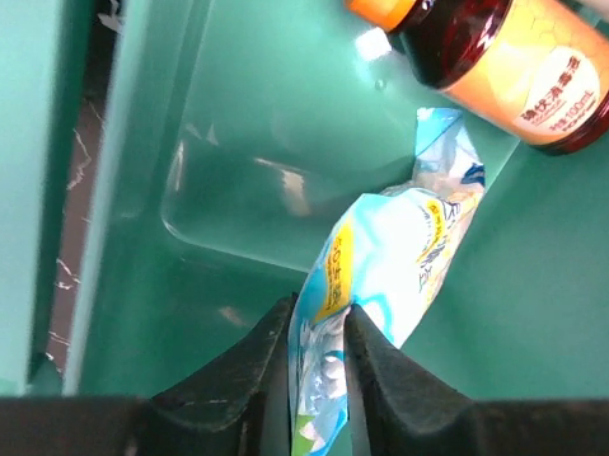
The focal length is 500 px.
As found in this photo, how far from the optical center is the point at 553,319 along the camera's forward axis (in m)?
0.178

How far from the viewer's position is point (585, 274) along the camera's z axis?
16.9 centimetres

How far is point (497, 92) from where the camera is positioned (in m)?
0.163

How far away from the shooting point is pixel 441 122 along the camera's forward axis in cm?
21.0

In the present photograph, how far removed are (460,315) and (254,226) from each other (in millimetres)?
107

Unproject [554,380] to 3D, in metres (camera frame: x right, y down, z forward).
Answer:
(0.089, 0.054, 0.170)

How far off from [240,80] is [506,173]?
12.4cm

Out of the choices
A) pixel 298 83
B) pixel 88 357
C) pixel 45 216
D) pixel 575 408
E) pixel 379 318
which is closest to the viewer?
pixel 575 408

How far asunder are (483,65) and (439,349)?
133 millimetres

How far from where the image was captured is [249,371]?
90mm

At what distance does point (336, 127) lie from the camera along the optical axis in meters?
0.211

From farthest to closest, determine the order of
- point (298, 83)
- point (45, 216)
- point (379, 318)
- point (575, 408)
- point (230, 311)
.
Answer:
point (230, 311) > point (298, 83) > point (379, 318) > point (45, 216) > point (575, 408)

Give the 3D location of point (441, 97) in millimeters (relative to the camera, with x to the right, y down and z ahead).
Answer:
(57, -54, 205)

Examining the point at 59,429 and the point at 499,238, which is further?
the point at 499,238

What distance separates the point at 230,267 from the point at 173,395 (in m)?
0.167

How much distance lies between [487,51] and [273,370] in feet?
0.391

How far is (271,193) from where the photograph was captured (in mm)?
228

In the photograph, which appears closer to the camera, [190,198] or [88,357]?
[88,357]

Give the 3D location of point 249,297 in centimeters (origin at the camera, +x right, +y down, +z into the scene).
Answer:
(-2.5, 3.3, 23.3)

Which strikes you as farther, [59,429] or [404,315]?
[404,315]

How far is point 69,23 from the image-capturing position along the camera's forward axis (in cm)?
7.5

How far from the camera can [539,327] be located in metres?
0.183

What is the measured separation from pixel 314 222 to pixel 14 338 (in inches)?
5.64
